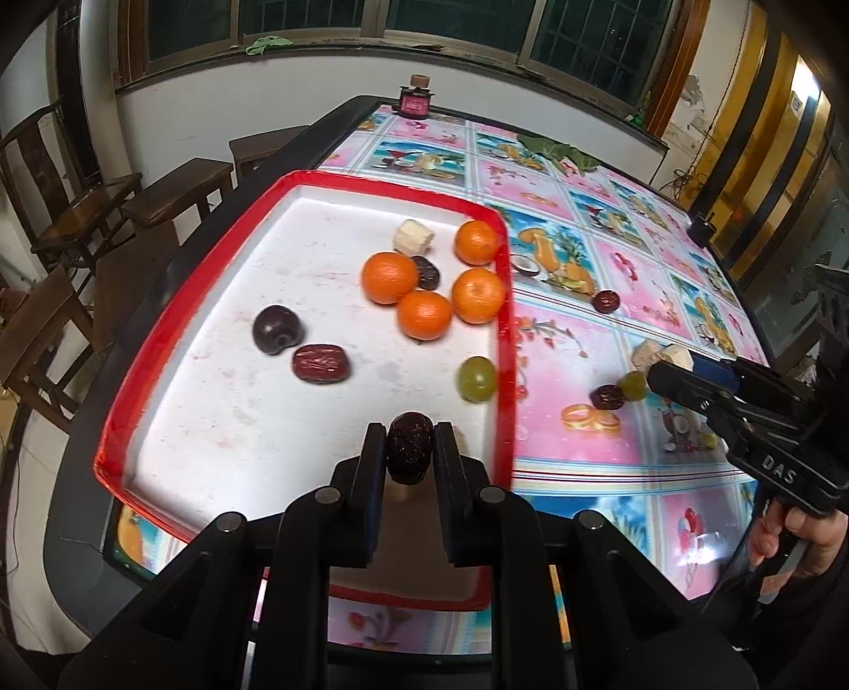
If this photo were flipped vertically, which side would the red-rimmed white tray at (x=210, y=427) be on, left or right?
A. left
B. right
A
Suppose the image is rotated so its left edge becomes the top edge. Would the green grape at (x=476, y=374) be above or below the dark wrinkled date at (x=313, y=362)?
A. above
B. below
B
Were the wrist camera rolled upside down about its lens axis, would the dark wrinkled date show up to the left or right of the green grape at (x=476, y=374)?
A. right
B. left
A
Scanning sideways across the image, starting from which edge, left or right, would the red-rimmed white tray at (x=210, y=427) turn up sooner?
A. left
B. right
A
